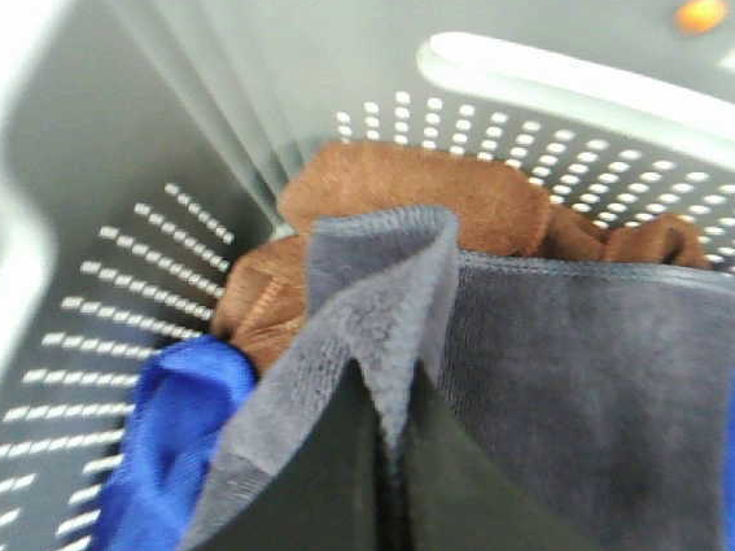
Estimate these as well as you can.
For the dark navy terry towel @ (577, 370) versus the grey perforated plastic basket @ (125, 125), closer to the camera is the grey perforated plastic basket.
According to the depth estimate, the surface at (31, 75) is 12.9 centimeters from the camera.
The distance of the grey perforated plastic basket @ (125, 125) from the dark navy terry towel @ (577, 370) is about 16.0 centimeters.
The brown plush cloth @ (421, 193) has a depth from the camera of 22.7 centimeters.
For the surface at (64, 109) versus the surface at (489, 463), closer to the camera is the surface at (489, 463).
